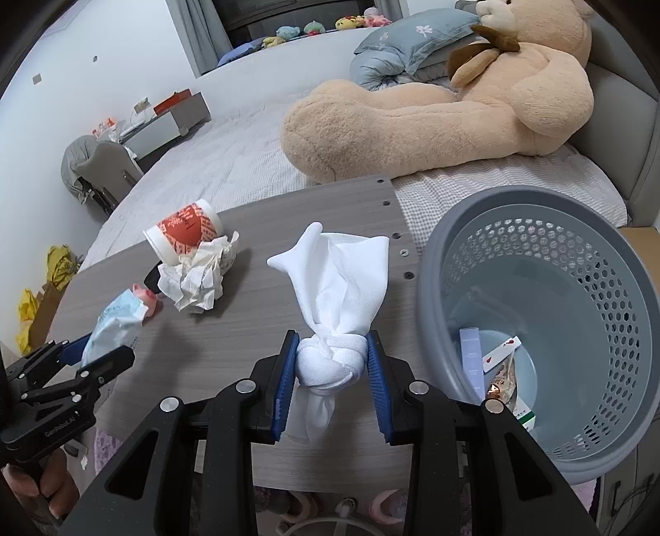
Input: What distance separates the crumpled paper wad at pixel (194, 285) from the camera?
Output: 19.6 centimeters
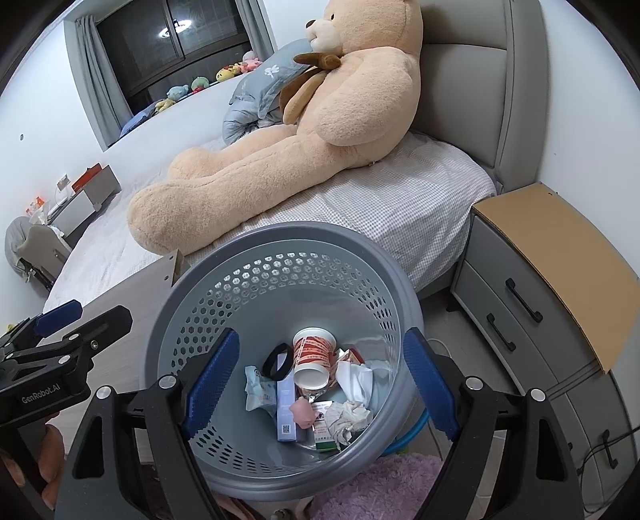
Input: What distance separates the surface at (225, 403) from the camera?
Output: 28.4 centimeters
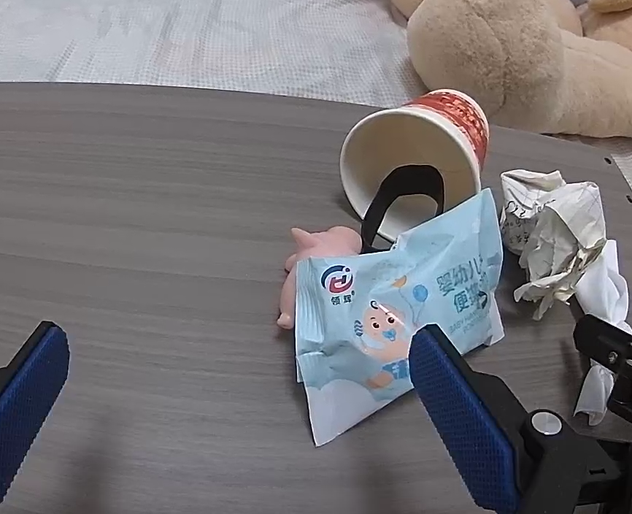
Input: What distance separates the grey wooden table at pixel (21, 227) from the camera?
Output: 19.1 centimeters
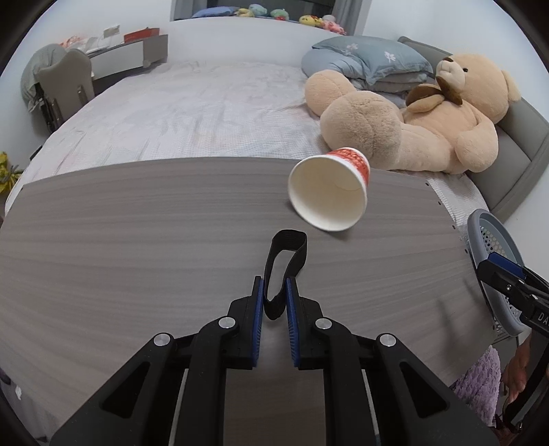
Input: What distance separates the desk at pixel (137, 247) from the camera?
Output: 15.6 centimeters
